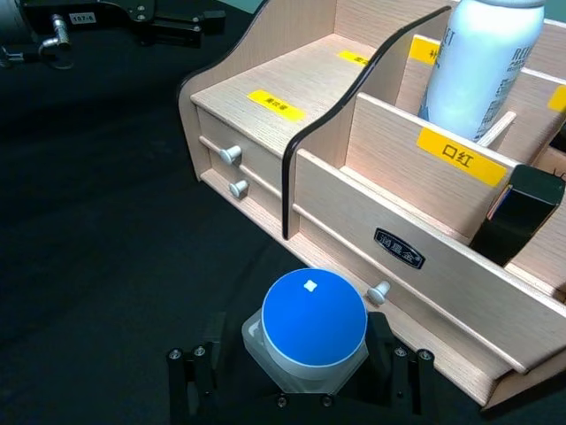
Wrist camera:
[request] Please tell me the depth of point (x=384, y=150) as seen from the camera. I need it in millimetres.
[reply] Somewhere near 230 mm.
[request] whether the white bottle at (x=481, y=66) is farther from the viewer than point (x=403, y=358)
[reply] yes
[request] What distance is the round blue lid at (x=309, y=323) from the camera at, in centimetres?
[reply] It's roughly 17.3 cm from the lens.
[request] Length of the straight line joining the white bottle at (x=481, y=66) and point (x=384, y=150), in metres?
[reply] About 0.072 m, straight-line.
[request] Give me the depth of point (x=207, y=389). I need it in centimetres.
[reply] Its depth is about 12.1 cm.
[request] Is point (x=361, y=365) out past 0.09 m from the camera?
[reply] yes
